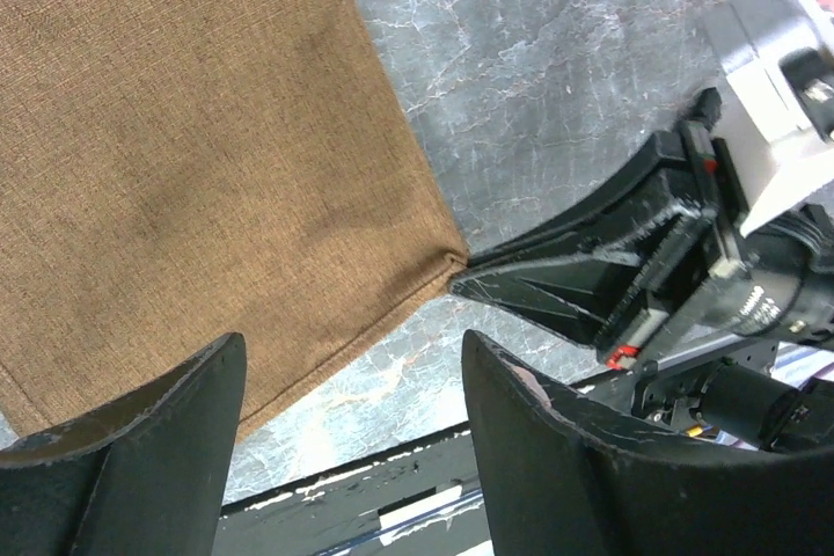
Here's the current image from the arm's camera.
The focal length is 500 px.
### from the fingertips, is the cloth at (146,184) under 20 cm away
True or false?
true

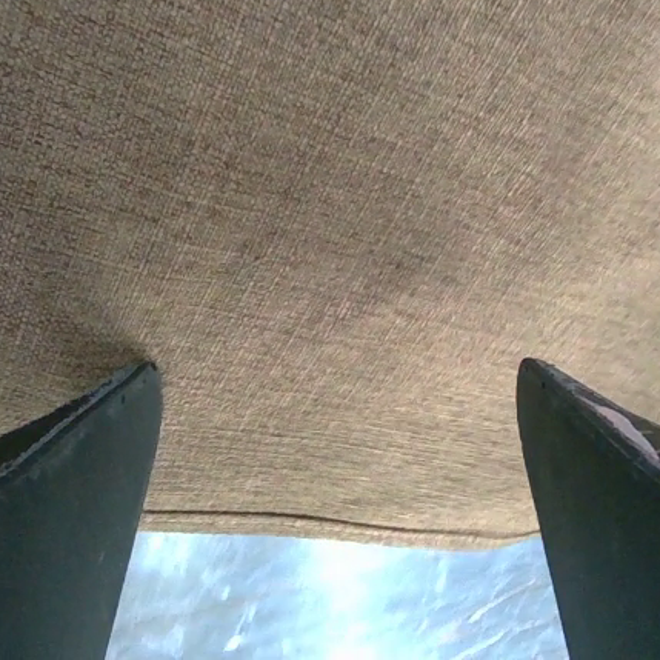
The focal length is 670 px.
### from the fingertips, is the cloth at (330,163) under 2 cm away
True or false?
false

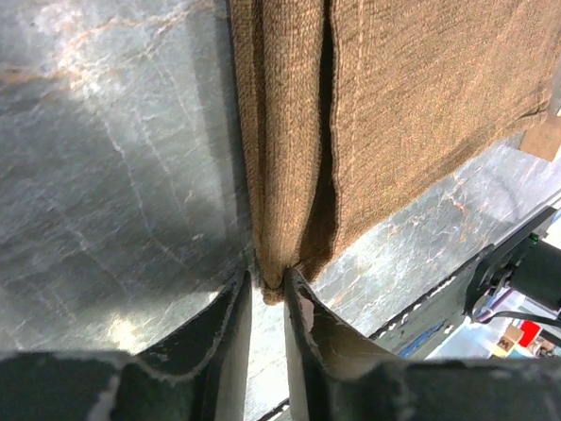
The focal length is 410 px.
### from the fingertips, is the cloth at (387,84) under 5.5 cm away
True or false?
false

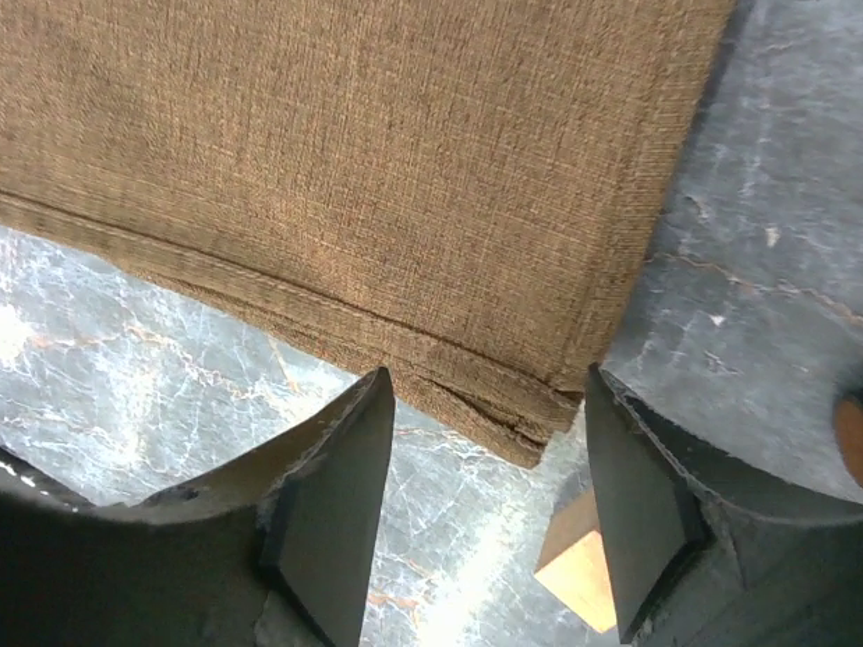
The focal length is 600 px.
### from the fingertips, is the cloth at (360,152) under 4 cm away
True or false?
false

